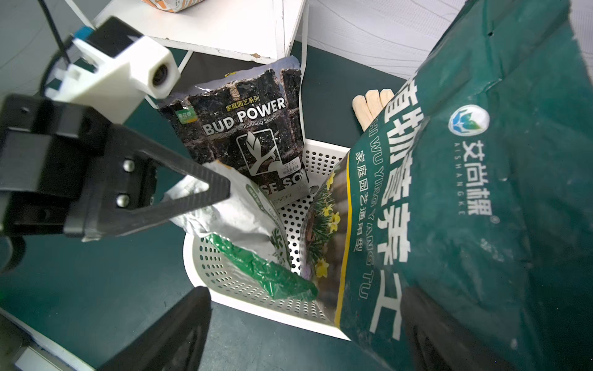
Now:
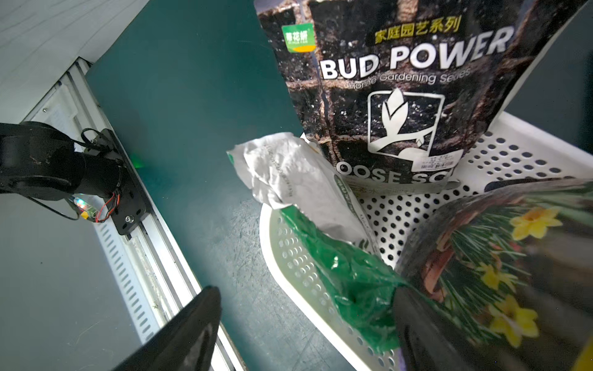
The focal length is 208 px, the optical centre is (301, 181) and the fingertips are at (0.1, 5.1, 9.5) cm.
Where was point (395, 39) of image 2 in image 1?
[236, 108]
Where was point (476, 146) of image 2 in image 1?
[307, 160]
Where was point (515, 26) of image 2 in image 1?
[282, 97]
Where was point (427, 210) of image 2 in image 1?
[307, 211]
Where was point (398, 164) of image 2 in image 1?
[270, 176]
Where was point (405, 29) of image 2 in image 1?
[239, 103]
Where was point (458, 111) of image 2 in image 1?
[282, 136]
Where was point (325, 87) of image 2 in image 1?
[209, 140]
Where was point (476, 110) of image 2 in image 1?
[292, 135]
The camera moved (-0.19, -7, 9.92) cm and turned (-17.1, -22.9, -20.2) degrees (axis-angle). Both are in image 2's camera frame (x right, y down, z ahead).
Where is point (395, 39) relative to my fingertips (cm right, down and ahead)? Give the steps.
Match in image 1: (236, 108)
Lens distortion: small, but non-square pixels can throw off triangulation
Depth by eye ≈ 12.3 cm
Right of the camera ≈ 5.5 cm
Down from the camera ≈ -7.8 cm
Offset = (right, down, depth) − fingertips = (5.5, -7.8, 12.3) − (0.1, 5.1, 9.5) = (5.4, -12.9, 2.8) cm
Between the fingers? no
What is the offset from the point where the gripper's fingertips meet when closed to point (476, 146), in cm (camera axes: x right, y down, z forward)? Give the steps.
Match in image 1: (307, 160)
Lens distortion: small
With the camera's turn undone = (307, 160) rotated by (17.1, 22.9, 20.2) degrees = (420, 108)
Parallax in x = 420 − 476 = -56 px
Pixels from centre = 420 − 301 = 119 px
Depth = (focal length × move right − pixels from centre × move ahead) ÷ parallax = (208 × (-0.19) − 119 × 9.92) ÷ (-56) = (-39.52 − 1180.48) ÷ (-56) = -1220 ÷ (-56) = 21.8 cm
Right of the camera ≈ 18.2 cm
Down from the camera ≈ -3.4 cm
Offset = (right, down, depth) − fingertips = (18.2, -3.4, 21.8) − (0.1, 5.1, 9.5) = (18.1, -8.5, 12.3) cm
Between the fingers? no
